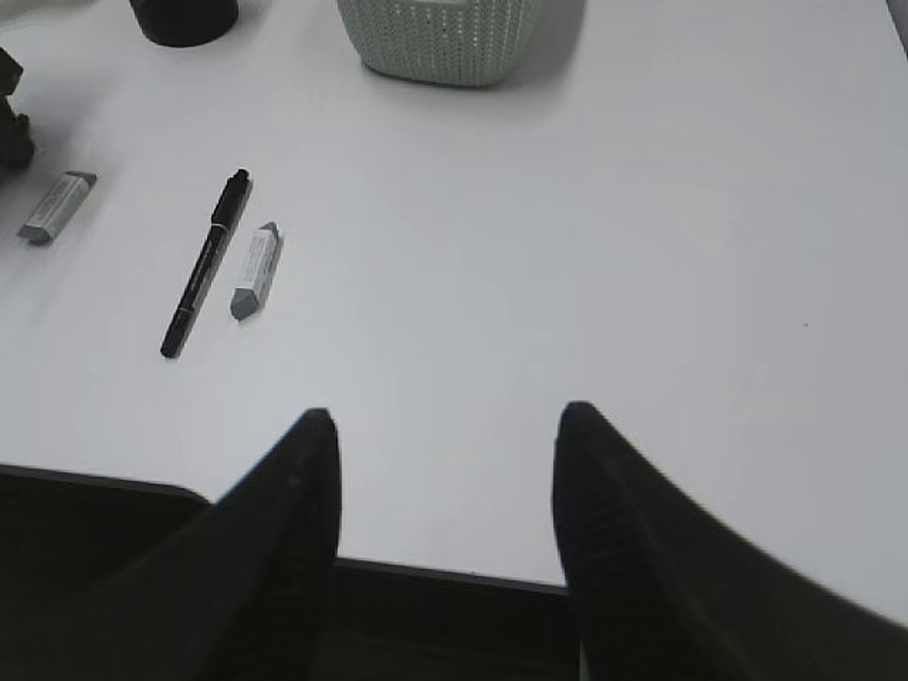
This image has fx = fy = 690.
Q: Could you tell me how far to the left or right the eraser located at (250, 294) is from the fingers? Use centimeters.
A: left by 10.7
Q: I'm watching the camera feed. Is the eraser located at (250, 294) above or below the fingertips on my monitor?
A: above
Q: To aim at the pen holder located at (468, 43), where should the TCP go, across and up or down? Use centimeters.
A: right by 2.1, then up by 4.5
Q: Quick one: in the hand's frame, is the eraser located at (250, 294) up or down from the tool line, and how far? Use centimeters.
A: down by 7.8
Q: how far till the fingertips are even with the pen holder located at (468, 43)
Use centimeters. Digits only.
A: 40.2
